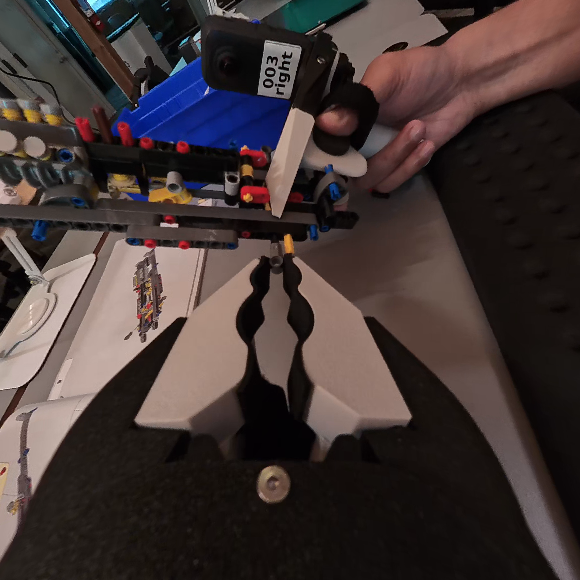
What's the distance to the surface at (459, 78) from the camera position? -> 21.3 centimetres from the camera.
For this image, determine the depth of the surface at (34, 20). -> I'd estimate 376.5 centimetres.
What's the z-distance of the surface at (528, 98) from the camera? -> Close to 23.5 centimetres.
Range to the surface at (187, 162)? -> 13.4 centimetres or so.
Check if the surface at (184, 289) is closer to camera than the surface at (370, 238). -> no
Estimate how far from the lens the surface at (398, 160) is. -> Estimated at 21.3 centimetres.
